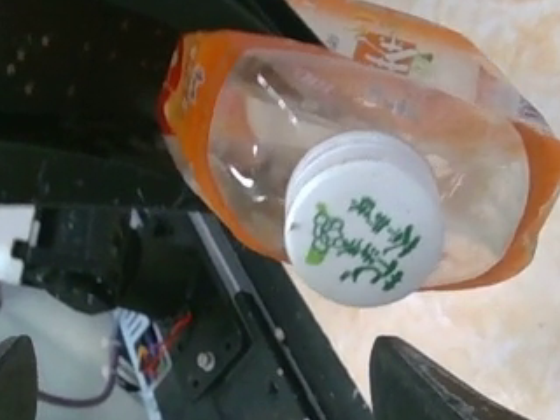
the white cap width:
28 mm.
